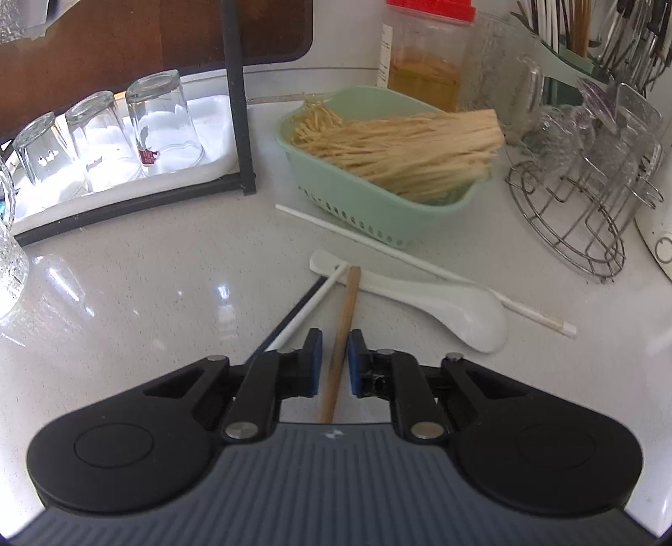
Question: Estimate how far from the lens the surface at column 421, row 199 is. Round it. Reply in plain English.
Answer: Close to 19 centimeters.

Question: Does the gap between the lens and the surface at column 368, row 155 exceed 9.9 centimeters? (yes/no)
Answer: yes

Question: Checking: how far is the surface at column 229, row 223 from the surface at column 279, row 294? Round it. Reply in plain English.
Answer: Roughly 7 centimeters.

